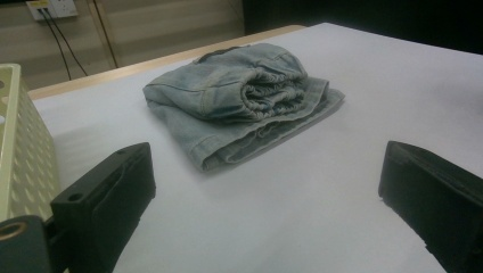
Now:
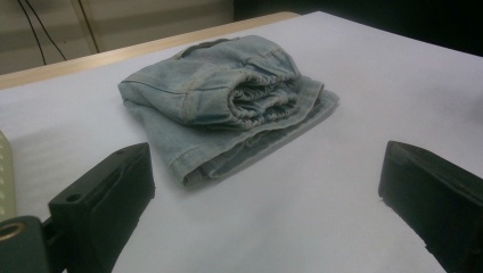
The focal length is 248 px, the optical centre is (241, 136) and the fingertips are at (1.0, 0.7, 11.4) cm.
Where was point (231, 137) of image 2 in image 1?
[244, 126]
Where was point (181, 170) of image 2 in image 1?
[200, 154]
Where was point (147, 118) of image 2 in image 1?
[169, 115]
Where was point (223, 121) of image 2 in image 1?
[237, 111]
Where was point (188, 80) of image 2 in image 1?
[205, 79]
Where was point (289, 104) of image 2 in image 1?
[297, 99]
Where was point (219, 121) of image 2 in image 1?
[233, 112]
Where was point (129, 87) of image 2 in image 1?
[153, 89]
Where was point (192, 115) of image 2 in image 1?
[209, 108]
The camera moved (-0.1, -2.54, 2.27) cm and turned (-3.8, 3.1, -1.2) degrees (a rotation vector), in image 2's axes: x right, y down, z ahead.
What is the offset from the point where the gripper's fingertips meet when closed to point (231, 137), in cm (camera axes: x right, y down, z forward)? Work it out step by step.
Match in image 1: (244, 126)
Lens distortion: small
With the camera's turn undone = (244, 126) rotated by (3.8, -3.1, 1.2) degrees = (231, 109)
Parallax in y = 109 − 137 = -28 px
Pixels from centre = 109 − 136 = -27 px
Depth = (focal length × move down − pixels from centre × move ahead) / parallax = (248 × (-2.54) − (-27) × 2.27) / (-28) = (-629.92 − (-61.29)) / (-28) = -568.63 / (-28) = 20.3 cm
Right of the camera = (x − centre x) × depth / focal length = (231 − 241) × 20.3 / 248 = -0.8 cm
Down from the camera = (y − centre y) × depth / focal length = (137 − 136) × 20.3 / 248 = 0.1 cm
From the fingertips = (right, down, depth) − fingertips = (-0.8, 0.1, 20.3) − (1.0, 0.7, 11.4) = (-1.8, -0.6, 8.9) cm
Between the fingers? no
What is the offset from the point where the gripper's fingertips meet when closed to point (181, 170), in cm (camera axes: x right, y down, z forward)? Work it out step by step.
Match in image 1: (200, 154)
Lens distortion: small
With the camera's turn undone = (200, 154) rotated by (3.8, -3.1, 1.2) degrees = (186, 137)
Parallax in y = 137 − 170 = -33 px
Pixels from centre = 137 − 136 = 1 px
Depth = (focal length × move down − pixels from centre × move ahead) / parallax = (248 × (-2.54) − 1 × 2.27) / (-33) = (-629.92 − 2.27) / (-33) = -632.19 / (-33) = 19.2 cm
Right of the camera = (x − centre x) × depth / focal length = (181 − 241) × 19.2 / 248 = -4.6 cm
Down from the camera = (y − centre y) × depth / focal length = (170 − 136) × 19.2 / 248 = 2.6 cm
From the fingertips = (right, down, depth) − fingertips = (-4.6, 2.6, 19.2) − (1.0, 0.7, 11.4) = (-5.6, 1.9, 7.8) cm
Between the fingers? no
